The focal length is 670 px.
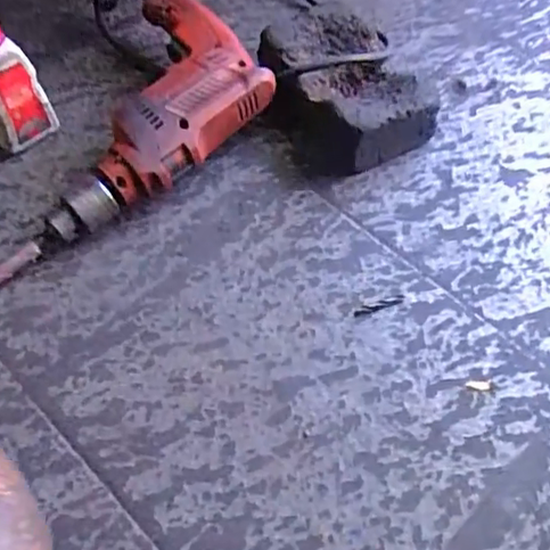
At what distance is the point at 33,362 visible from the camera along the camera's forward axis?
0.529m

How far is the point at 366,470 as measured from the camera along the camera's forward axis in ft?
1.575

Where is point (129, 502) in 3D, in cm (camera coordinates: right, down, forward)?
(-10.1, 15.8, 47.1)

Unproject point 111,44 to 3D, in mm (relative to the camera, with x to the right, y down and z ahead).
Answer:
(-174, -244, 717)

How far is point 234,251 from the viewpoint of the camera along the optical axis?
0.587 metres

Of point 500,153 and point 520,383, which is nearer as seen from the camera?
point 520,383

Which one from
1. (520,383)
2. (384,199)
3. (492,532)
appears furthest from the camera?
(384,199)

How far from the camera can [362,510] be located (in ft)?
1.529

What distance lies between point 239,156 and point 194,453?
288 millimetres

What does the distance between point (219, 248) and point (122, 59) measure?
26.2cm

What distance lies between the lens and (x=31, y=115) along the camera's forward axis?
0.630m

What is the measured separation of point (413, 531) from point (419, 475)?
3.9 centimetres

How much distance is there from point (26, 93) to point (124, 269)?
0.188 meters

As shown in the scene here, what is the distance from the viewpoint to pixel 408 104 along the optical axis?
59.5cm

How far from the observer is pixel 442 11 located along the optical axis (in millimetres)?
751

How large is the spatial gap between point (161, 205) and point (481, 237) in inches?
11.30

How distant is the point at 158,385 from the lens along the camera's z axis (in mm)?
517

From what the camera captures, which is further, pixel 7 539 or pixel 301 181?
pixel 301 181

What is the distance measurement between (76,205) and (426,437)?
337 mm

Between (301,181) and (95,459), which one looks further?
(301,181)

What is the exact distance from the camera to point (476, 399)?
0.509m

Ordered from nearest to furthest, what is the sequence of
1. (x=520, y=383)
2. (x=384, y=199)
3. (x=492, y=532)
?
1. (x=492, y=532)
2. (x=520, y=383)
3. (x=384, y=199)

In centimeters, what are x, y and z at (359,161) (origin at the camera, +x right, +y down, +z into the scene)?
(7.9, -10.6, 62.7)
